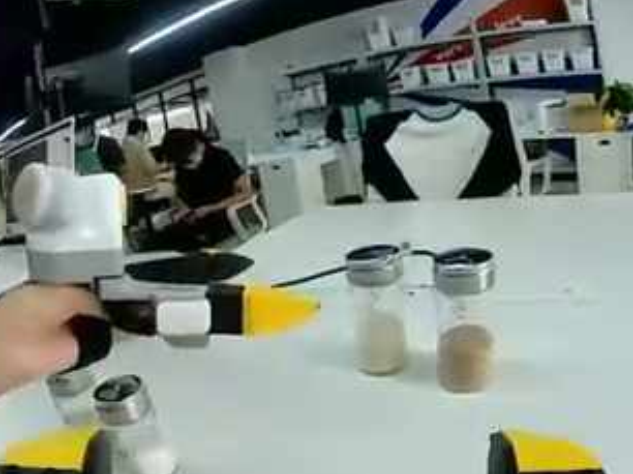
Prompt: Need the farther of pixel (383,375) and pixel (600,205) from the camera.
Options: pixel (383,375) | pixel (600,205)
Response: pixel (600,205)

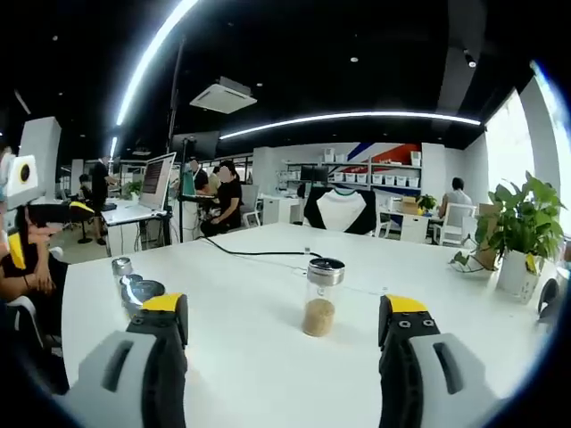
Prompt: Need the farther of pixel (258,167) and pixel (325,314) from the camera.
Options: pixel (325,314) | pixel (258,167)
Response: pixel (258,167)

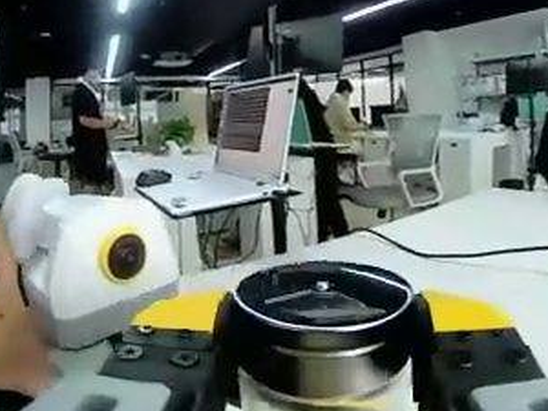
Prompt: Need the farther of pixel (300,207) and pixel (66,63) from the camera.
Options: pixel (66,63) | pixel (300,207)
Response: pixel (66,63)

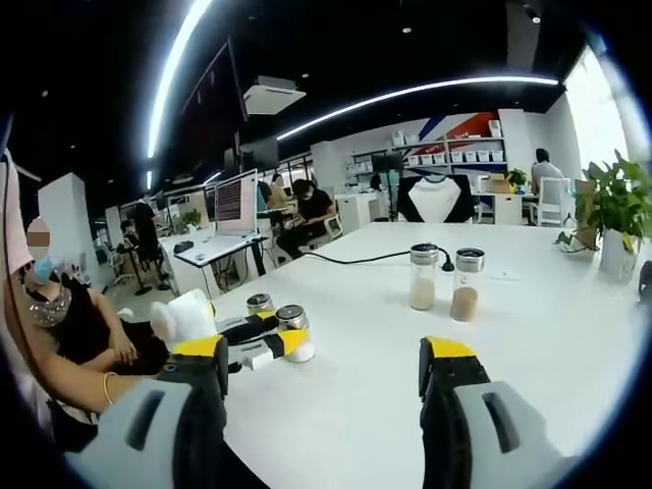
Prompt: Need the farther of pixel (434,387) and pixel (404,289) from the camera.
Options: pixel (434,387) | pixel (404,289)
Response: pixel (404,289)

